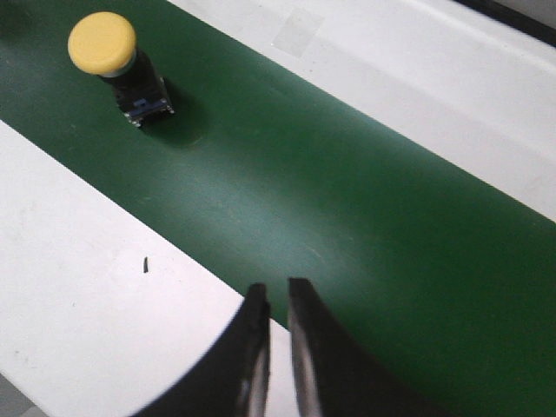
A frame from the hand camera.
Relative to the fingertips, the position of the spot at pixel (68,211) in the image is higher.
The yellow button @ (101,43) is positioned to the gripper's left.
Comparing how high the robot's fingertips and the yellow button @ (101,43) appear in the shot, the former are lower.
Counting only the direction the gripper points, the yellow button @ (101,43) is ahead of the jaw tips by 0.142 meters.
